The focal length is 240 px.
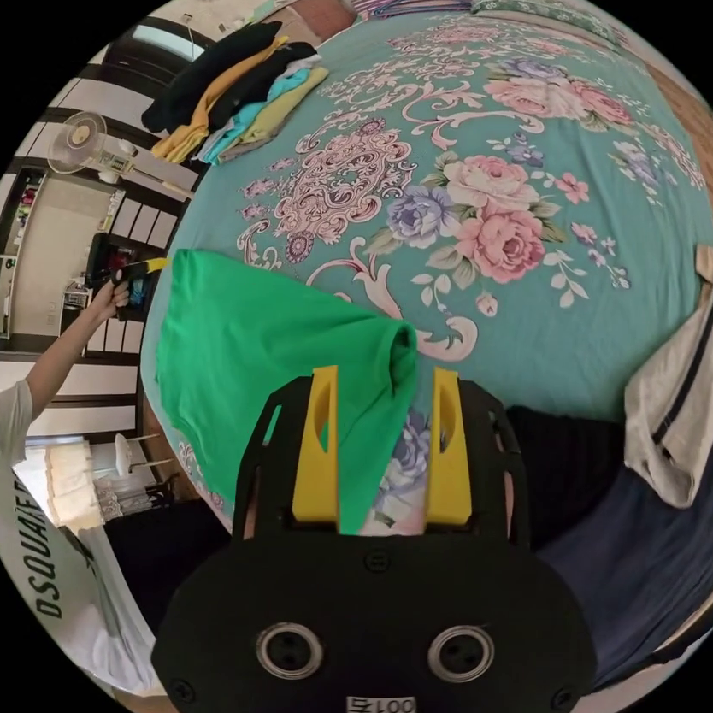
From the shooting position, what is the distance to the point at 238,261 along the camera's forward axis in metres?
0.365

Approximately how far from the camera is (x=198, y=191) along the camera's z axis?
0.569 meters

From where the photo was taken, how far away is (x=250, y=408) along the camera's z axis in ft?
0.972

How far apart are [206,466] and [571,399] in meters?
0.501

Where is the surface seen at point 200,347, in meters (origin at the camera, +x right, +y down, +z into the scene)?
(-0.274, -0.019, 0.376)

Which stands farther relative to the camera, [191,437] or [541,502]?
[191,437]

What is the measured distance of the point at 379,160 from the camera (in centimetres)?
25.6

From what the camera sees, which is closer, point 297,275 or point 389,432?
point 389,432

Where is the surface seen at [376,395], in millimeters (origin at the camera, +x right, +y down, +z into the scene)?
(18, 36, 218)

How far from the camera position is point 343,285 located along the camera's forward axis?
25.9cm

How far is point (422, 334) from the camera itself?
21.3 cm

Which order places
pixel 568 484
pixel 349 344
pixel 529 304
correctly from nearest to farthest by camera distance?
1. pixel 568 484
2. pixel 529 304
3. pixel 349 344

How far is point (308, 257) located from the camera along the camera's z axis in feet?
0.947

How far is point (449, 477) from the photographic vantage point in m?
0.064

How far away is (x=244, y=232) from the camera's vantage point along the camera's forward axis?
14.73 inches

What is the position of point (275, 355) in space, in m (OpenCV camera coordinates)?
(-0.097, -0.002, 0.282)

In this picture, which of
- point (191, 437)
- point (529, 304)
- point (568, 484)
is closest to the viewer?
point (568, 484)

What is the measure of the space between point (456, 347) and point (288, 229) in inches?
11.03

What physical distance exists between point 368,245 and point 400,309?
8.6 centimetres

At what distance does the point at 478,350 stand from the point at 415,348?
0.056 metres

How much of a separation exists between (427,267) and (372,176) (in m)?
0.156

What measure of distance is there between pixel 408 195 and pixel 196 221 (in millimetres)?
596
